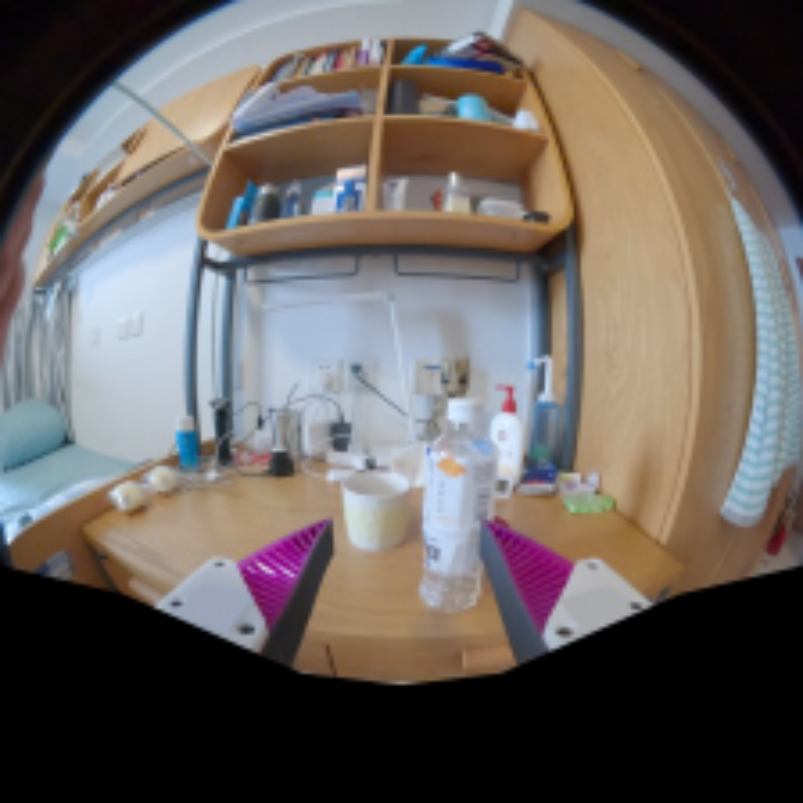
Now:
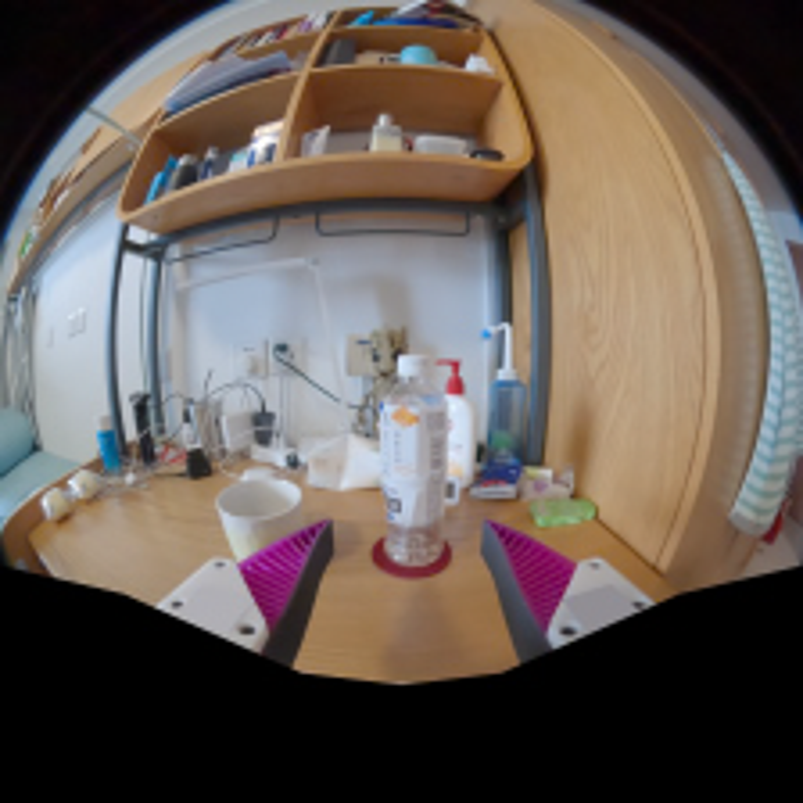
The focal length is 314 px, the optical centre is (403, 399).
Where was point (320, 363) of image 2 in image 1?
[390, 383]
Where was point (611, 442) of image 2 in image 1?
[625, 450]
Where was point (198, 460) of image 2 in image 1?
[283, 461]
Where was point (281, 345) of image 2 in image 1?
[356, 366]
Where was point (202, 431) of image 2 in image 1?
[285, 437]
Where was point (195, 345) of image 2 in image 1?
[271, 360]
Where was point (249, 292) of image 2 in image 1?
[326, 317]
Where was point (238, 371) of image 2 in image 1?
[313, 385]
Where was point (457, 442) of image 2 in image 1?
[509, 450]
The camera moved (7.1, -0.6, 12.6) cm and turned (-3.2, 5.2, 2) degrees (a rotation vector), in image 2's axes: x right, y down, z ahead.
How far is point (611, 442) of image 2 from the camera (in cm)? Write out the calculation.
Match in image 1: (625, 450)
Lens distortion: too large to triangulate
Estimated depth ≈ 32.6 cm
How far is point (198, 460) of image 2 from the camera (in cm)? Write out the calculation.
Match in image 1: (283, 461)
Lens distortion: too large to triangulate
Estimated depth ≈ 46.9 cm
